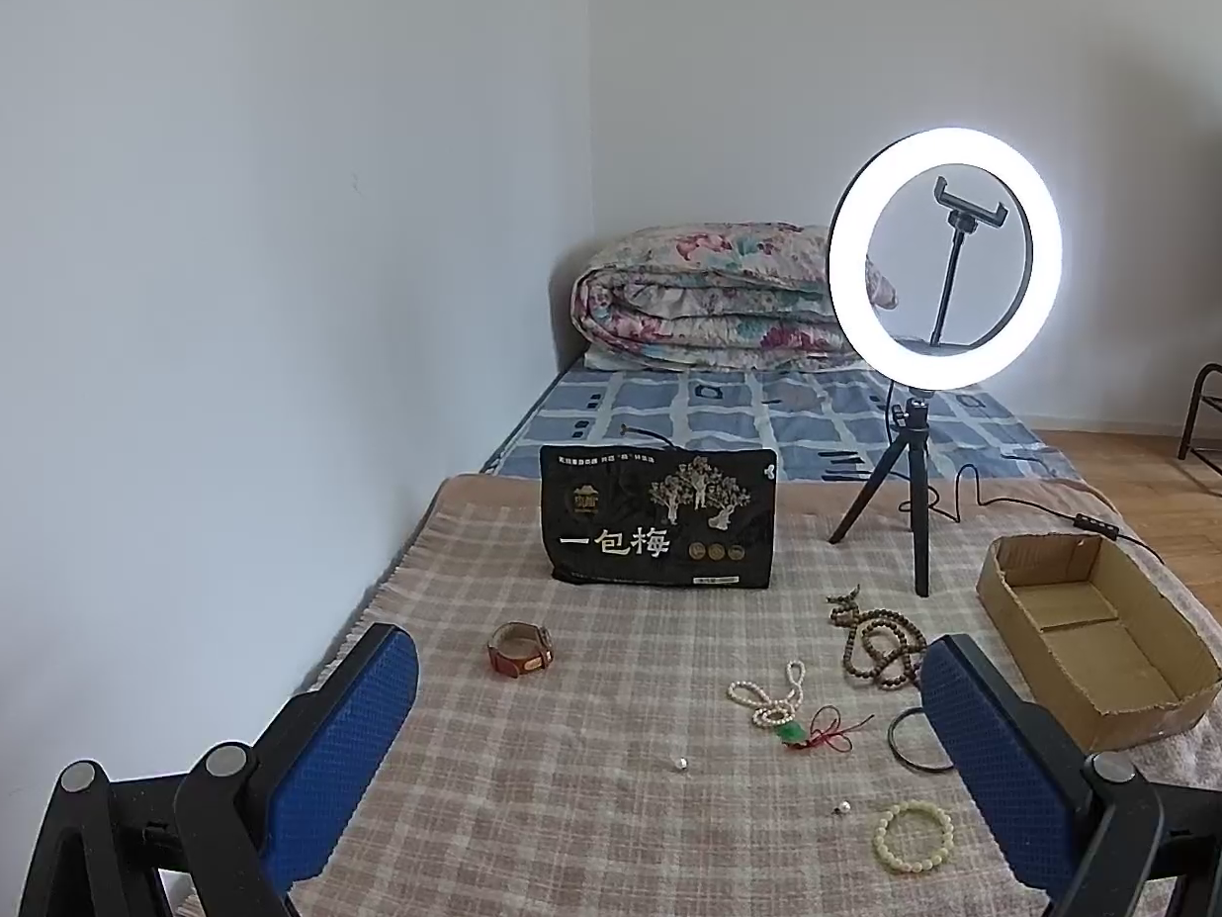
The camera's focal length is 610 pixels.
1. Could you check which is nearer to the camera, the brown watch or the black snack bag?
the brown watch
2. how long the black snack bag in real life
9.2 in
